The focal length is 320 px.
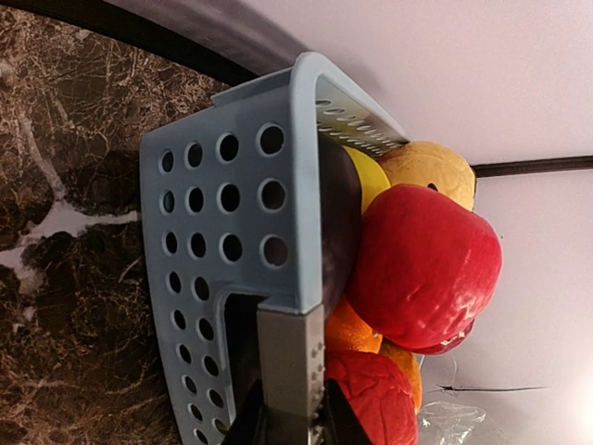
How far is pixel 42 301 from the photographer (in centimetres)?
8.9

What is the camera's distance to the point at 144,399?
12.1 cm

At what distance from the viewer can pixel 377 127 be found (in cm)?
16.0

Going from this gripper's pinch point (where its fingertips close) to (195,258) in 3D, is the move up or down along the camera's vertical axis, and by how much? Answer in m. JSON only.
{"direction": "up", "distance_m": 0.044}

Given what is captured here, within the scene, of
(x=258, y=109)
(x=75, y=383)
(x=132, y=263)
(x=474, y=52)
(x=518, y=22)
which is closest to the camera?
(x=258, y=109)

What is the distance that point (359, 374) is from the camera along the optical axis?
114 mm

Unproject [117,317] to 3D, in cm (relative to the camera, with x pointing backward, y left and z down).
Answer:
(-11.7, 7.2, 3.9)

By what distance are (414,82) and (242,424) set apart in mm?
301

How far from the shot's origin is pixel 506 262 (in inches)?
26.75

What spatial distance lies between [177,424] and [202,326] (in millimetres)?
81

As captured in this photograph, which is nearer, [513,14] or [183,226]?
[183,226]

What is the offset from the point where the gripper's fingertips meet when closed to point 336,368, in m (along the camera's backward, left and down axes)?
(-0.021, -0.016, 0.002)

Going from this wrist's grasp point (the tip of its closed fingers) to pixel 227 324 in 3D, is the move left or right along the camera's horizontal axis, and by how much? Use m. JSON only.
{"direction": "left", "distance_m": 0.021}

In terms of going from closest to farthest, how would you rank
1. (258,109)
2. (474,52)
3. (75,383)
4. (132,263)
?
(258,109) → (75,383) → (132,263) → (474,52)

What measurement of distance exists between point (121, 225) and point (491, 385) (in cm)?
95.3

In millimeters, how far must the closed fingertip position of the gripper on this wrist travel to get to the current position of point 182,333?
44

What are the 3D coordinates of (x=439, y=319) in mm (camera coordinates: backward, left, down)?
(-103, -55, 34)

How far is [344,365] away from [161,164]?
0.100 meters

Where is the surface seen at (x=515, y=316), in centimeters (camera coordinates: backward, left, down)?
(-65.9, -59.3, 24.2)

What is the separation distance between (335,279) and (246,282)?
0.041 m

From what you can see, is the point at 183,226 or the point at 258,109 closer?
the point at 258,109

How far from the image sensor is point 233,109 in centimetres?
7.9

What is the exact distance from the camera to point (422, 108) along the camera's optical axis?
0.332 m

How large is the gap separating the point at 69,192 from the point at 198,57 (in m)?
0.130

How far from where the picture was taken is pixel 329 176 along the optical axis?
0.110 m

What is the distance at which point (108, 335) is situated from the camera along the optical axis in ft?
0.366

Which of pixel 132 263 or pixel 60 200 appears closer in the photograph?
pixel 60 200
